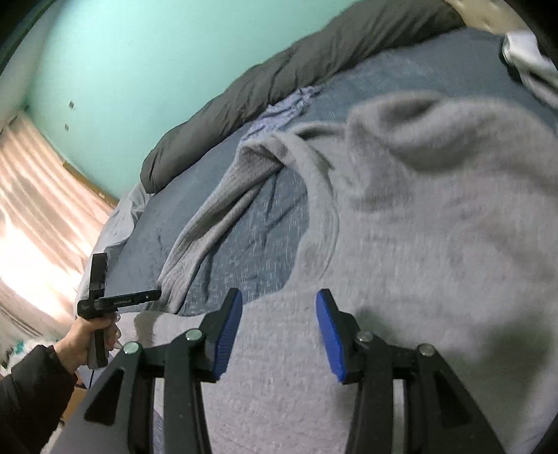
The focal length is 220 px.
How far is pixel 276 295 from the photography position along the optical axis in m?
0.219

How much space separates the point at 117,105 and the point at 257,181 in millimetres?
1430

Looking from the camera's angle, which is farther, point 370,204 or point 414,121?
point 370,204

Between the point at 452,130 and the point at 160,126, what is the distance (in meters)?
1.465

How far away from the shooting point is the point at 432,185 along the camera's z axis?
160 millimetres

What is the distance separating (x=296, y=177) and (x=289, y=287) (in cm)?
19.7

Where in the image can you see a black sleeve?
[38, 384]

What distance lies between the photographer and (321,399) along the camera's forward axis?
132 mm

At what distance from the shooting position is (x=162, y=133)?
117.2 cm

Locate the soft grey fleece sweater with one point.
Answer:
(437, 237)

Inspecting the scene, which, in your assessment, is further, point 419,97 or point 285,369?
point 285,369

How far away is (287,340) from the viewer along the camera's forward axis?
0.182 meters

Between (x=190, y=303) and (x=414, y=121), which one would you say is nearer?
(x=414, y=121)

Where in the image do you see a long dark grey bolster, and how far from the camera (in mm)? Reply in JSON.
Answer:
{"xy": [279, 79], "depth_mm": 672}

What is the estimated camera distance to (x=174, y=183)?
3.242 feet

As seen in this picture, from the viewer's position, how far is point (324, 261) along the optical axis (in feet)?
0.682

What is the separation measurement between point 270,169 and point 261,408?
0.371 m

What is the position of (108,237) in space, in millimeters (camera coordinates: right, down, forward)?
(-1085, 46, 1077)

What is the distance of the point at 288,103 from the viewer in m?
0.615

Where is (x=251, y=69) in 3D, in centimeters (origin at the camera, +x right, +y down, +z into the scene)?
(-12.0, -69.5, 77.1)
